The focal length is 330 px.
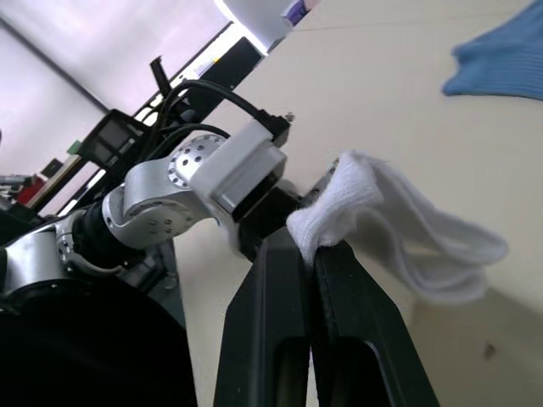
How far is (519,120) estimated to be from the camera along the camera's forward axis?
0.649 ft

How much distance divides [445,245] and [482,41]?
0.22m

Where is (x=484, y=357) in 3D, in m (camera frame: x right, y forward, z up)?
(0.091, 0.138, -0.065)

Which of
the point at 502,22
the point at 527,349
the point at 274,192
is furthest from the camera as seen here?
the point at 502,22

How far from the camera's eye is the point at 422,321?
0.16m

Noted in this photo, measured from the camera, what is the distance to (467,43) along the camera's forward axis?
10.32 inches

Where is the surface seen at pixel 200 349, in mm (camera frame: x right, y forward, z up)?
(-55, 262, -116)

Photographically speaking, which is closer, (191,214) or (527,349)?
(527,349)

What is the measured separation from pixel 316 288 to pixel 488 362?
0.384 feet

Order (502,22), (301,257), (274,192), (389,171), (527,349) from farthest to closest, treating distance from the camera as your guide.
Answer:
(502,22), (274,192), (527,349), (389,171), (301,257)

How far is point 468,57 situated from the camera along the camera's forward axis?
25.4 cm

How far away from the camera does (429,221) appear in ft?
0.37

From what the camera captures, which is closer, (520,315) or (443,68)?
(520,315)

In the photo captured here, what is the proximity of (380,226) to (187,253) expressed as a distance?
0.938 feet

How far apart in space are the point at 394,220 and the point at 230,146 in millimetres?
91

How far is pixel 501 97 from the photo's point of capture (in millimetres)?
217

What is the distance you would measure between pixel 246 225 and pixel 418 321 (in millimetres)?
105

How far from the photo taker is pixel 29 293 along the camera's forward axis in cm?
28.9

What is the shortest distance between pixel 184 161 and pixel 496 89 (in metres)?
0.22

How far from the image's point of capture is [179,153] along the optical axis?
25.8cm

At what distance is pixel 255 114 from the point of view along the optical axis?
0.18 m

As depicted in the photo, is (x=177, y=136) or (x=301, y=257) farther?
(x=177, y=136)

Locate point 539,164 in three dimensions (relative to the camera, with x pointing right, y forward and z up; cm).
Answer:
(14.4, 17.5, 2.1)
